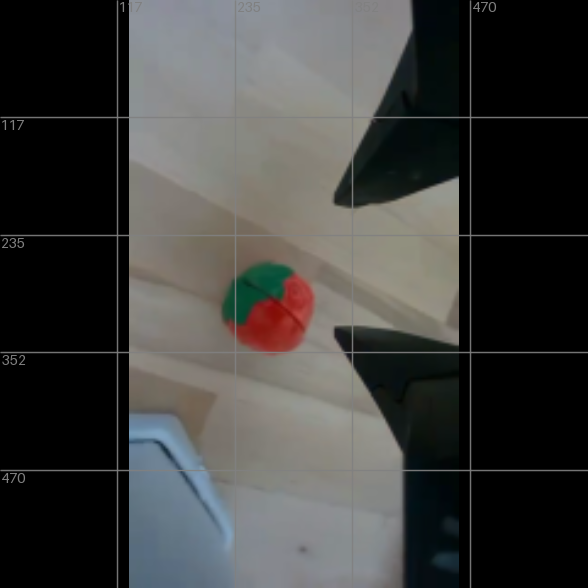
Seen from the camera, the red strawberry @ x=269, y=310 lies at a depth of 122mm.
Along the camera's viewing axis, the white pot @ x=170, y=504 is 106mm out.
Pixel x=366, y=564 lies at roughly 187mm from the camera.
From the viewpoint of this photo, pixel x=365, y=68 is 170mm away.
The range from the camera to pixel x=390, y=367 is 66mm.
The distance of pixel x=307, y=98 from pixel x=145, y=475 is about 189mm.
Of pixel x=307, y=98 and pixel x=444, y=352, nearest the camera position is pixel x=444, y=352.
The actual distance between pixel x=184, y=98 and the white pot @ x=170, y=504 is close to 174mm.
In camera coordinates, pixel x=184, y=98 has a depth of 143mm.
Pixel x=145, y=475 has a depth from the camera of 104mm.
